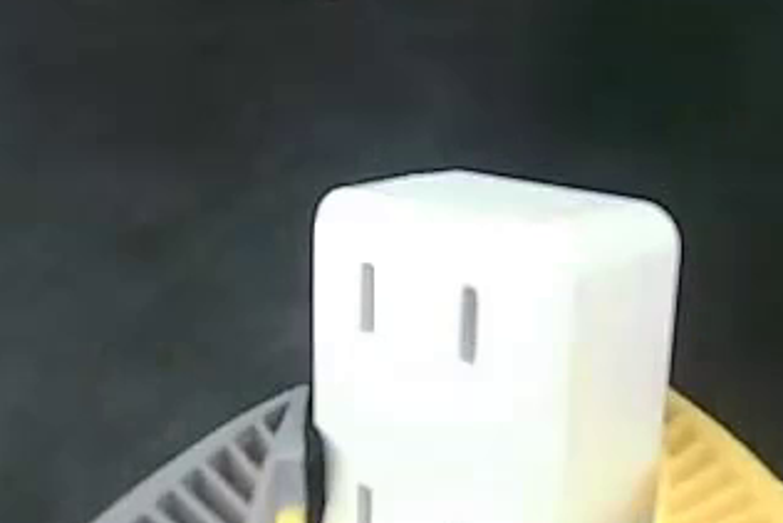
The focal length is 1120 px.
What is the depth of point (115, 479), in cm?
17.2
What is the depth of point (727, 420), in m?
0.16
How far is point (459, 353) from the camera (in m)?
0.12
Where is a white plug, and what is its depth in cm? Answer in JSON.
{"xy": [491, 311], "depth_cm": 11.2}
